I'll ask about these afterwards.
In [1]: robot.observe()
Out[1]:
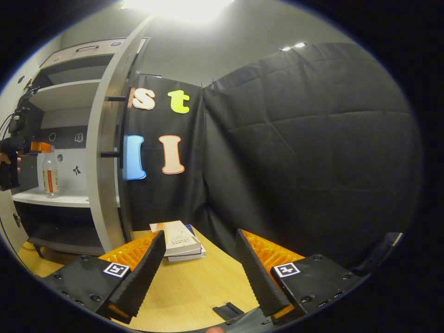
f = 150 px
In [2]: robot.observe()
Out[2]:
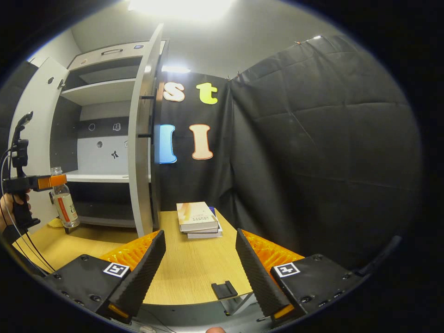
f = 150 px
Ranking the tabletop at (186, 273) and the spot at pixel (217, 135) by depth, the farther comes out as the spot at pixel (217, 135).
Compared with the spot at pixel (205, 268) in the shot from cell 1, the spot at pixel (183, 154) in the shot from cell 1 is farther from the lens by 57.8 cm.
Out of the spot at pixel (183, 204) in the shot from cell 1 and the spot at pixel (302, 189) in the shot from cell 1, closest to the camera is the spot at pixel (302, 189) in the shot from cell 1.
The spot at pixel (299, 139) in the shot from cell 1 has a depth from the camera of 63.9 cm.
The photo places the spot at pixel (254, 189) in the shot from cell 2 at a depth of 97.4 cm.
